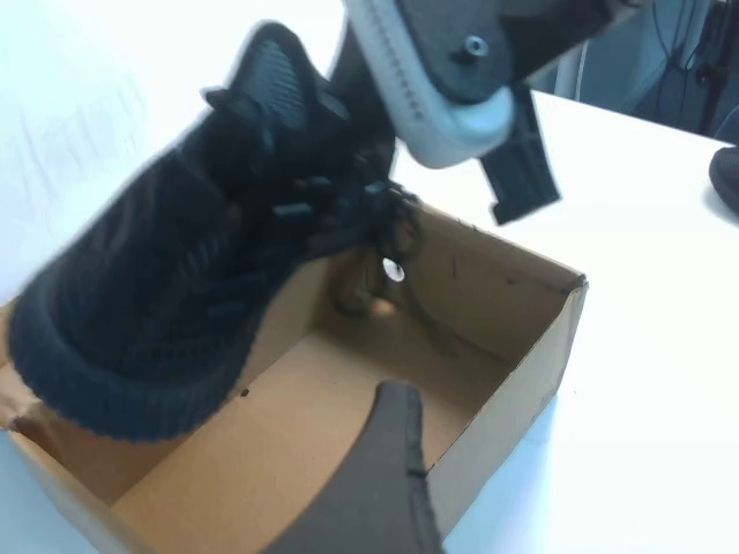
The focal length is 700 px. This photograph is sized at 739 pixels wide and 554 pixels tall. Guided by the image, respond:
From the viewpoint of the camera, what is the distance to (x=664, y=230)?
0.690m

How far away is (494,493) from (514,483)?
0.66 inches

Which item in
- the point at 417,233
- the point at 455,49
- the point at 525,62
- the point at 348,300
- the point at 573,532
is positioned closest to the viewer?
the point at 455,49

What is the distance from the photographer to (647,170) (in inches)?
29.97

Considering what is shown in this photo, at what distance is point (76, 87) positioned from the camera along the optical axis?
627 millimetres

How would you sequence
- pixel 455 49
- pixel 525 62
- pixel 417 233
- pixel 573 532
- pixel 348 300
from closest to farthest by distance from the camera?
1. pixel 455 49
2. pixel 525 62
3. pixel 573 532
4. pixel 417 233
5. pixel 348 300

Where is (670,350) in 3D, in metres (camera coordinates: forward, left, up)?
(0.582, -0.251, -0.047)

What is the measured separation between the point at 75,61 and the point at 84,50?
0.044 feet

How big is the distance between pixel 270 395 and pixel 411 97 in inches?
16.70

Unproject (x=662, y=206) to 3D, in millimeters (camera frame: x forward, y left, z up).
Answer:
(716, -301, 88)

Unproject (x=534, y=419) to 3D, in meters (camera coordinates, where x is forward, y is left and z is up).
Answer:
(0.536, -0.128, -0.097)

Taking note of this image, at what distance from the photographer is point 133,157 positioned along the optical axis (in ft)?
2.339

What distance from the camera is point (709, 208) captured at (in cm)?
70.9

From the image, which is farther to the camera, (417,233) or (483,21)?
(417,233)

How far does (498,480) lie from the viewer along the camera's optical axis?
0.506m

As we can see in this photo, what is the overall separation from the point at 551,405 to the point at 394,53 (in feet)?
1.380

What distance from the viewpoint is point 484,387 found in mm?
568

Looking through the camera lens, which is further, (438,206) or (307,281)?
(438,206)

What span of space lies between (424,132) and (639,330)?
0.474 meters

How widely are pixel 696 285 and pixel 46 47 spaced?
59.7 centimetres

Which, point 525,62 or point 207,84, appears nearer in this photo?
point 525,62

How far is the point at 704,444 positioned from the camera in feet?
1.695

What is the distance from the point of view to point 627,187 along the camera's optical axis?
0.742m
